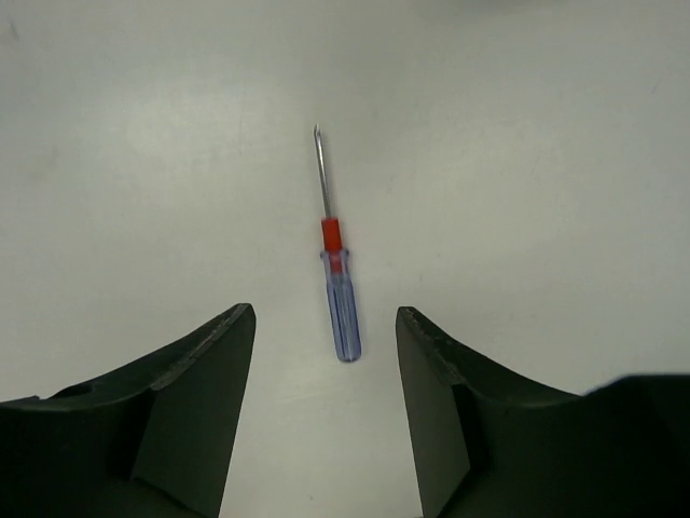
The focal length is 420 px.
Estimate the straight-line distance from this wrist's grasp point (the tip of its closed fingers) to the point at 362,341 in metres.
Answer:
0.165

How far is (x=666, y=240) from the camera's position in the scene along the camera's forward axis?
12.26 inches

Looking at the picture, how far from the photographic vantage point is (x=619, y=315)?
31.9 cm

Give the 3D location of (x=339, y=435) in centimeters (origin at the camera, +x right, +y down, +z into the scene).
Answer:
(-0.1, 12.9, 31.9)

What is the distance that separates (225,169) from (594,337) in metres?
0.299

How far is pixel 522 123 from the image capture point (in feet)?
0.950

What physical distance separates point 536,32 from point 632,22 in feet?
0.221

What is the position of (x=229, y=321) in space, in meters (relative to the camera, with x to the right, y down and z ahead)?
(-0.033, 0.016, 0.123)

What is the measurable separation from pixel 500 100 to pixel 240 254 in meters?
0.207

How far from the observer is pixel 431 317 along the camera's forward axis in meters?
0.309

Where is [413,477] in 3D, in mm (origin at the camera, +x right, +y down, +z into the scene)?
(57, 167, 330)

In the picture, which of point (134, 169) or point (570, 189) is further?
point (570, 189)

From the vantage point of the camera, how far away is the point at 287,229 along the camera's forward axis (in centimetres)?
29.0

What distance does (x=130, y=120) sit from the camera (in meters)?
0.272

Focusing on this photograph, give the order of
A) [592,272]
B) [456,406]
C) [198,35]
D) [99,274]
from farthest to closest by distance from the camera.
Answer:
[592,272], [99,274], [198,35], [456,406]

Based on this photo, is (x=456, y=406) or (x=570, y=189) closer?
(x=456, y=406)

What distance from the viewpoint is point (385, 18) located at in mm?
272

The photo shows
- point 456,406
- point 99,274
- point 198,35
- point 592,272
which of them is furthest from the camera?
point 592,272

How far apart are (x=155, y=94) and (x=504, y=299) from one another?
279 mm

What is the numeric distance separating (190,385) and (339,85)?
240mm

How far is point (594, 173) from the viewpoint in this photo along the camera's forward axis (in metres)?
0.299

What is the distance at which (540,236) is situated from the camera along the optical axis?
30.4cm

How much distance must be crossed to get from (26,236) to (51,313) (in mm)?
54

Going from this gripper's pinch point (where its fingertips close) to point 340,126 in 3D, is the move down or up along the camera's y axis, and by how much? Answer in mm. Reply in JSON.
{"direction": "up", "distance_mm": 110}

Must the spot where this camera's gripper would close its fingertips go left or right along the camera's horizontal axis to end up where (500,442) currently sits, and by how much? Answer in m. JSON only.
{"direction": "right", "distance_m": 0.027}

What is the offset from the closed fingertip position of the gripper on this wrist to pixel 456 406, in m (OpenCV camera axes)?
(0.027, 0.009, -0.073)

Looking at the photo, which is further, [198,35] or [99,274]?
[99,274]
